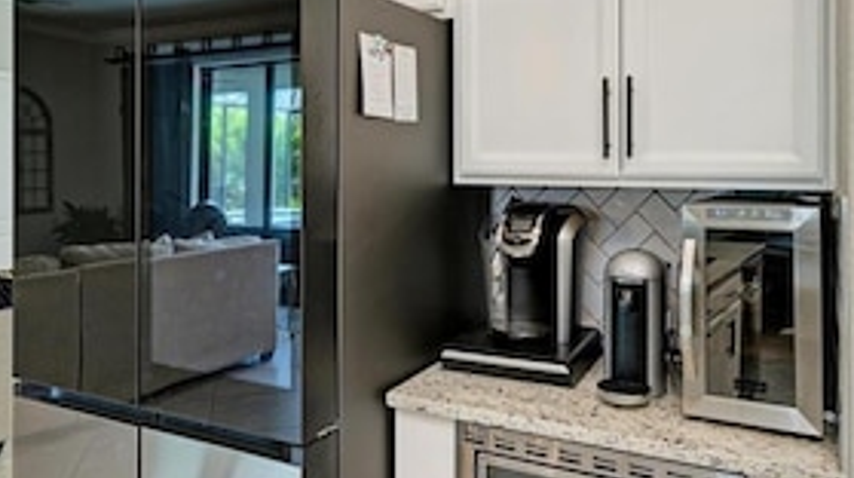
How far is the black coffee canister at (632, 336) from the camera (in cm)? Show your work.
Opposite edges: (635, 247), (632, 406)
True size ≈ 35.6 cm
Apparent size = √((635 − 632)² + (406 − 247)²) = 159 px
Focal length ≈ 750 px
Distance from the camera = focal length × true size / apparent size = 750 × 35.6 / 159 = 167.9 cm
